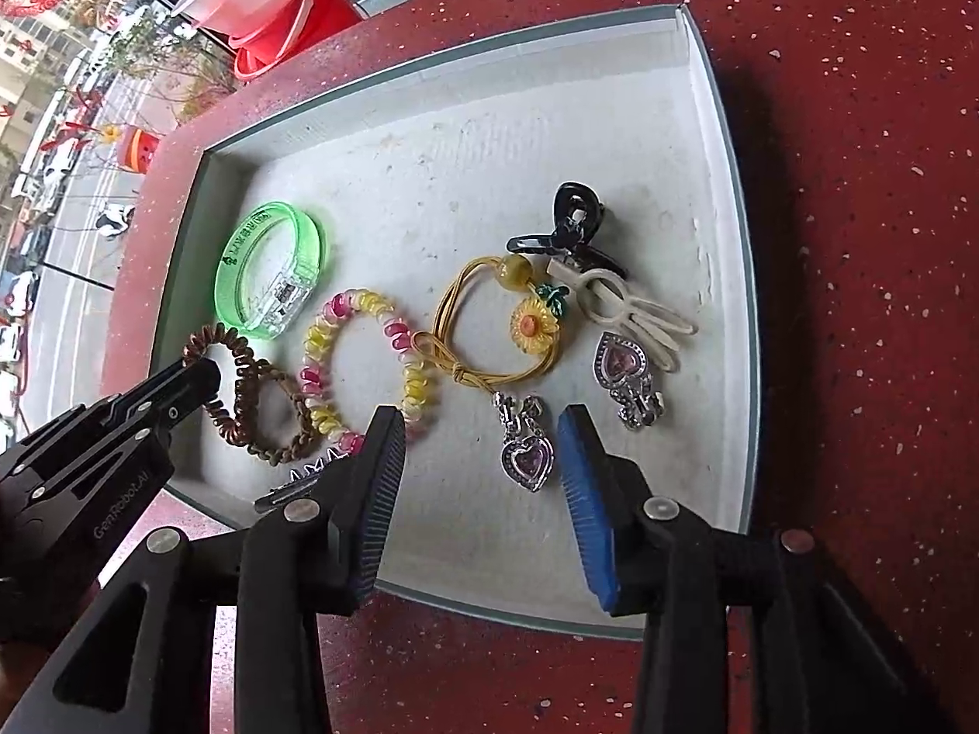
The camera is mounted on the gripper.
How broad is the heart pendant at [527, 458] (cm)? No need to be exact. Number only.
2

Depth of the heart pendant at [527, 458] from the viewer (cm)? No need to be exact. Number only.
16

